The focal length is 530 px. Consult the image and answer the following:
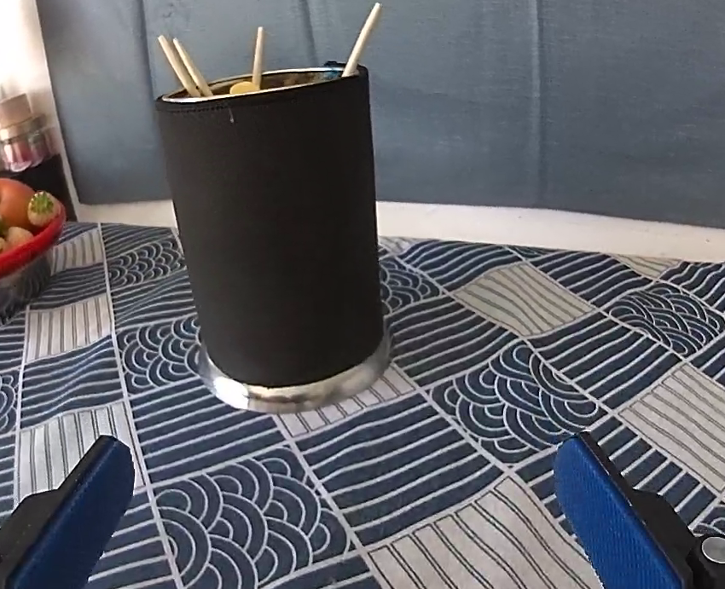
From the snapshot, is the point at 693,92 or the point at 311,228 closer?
the point at 311,228

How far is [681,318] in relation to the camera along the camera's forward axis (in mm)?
314

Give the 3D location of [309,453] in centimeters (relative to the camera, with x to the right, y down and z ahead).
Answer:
(-2.5, 7.6, 24.3)

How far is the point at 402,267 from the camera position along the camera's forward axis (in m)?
0.40

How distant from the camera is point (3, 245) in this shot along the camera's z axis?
0.34 meters

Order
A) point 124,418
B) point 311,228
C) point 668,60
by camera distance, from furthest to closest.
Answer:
point 668,60 > point 124,418 > point 311,228

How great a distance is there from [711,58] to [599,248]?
0.20 metres

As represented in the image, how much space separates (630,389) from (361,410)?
0.492ft

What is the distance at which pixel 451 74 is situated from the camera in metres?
0.42

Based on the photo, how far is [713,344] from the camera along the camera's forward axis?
0.938ft

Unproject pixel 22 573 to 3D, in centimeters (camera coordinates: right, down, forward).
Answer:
(-5.2, 4.4, 6.0)

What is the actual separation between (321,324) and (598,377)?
0.519 feet

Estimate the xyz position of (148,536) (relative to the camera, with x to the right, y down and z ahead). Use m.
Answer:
(-0.092, 0.106, 0.198)

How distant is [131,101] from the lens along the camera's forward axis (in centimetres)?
53.3

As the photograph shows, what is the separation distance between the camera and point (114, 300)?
386 mm

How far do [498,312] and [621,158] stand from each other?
0.679 feet

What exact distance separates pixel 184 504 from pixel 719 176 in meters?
0.48

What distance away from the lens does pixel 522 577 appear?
174 millimetres

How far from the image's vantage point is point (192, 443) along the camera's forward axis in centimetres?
25.0

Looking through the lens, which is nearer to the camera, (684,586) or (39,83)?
(684,586)

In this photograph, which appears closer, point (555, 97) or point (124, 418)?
point (124, 418)

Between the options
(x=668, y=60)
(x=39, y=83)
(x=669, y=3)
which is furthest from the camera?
(x=39, y=83)

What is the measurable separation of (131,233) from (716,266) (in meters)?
0.54
